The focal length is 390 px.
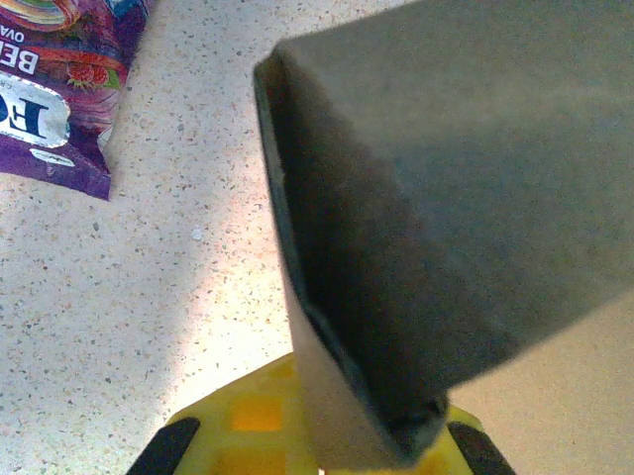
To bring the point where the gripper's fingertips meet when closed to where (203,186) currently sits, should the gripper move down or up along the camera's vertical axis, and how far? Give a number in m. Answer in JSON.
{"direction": "up", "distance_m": 0.068}

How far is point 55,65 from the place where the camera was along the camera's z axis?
20.5 centimetres

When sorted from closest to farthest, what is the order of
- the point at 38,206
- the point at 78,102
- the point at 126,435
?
the point at 78,102 → the point at 38,206 → the point at 126,435

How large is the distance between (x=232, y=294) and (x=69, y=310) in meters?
0.106

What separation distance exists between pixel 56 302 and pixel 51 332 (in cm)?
2.0

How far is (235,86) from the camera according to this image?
257 mm

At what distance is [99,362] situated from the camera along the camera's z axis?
25.9 centimetres

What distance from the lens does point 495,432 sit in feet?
1.025

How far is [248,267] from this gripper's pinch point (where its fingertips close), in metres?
0.185

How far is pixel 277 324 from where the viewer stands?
0.914ft

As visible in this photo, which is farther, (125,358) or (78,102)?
(125,358)

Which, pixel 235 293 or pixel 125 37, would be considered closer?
pixel 125 37

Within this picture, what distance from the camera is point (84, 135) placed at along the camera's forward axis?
0.740 ft

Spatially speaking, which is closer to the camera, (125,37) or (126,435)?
(125,37)

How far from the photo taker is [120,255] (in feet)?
0.836

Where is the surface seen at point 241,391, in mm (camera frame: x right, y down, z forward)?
(-14, 29, 72)

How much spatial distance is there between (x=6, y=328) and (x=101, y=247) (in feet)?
0.258

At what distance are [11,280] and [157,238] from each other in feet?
0.306

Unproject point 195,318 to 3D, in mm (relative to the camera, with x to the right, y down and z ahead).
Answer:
(-84, 56, 268)

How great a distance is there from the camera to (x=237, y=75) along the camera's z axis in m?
0.257

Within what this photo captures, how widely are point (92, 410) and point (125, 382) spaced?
2.8cm

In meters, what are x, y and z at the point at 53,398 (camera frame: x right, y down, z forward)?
(-0.176, 0.108, 0.256)

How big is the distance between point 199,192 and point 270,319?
0.102 metres

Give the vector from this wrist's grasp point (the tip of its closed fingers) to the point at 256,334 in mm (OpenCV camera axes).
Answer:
(-45, 36, 183)

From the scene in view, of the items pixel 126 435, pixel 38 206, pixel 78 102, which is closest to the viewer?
pixel 78 102

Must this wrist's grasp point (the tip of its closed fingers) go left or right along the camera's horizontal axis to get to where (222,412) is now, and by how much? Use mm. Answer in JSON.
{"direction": "left", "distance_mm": 17}

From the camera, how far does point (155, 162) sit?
253 mm
